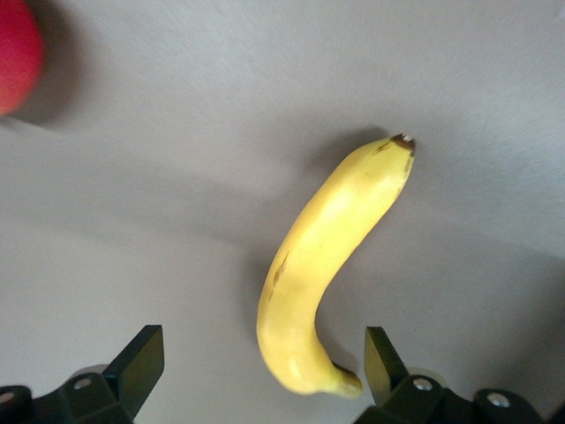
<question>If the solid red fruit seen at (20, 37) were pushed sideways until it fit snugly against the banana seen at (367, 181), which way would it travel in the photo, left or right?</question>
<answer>right</answer>
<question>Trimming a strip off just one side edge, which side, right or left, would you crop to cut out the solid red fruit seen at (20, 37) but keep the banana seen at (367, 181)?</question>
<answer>left</answer>
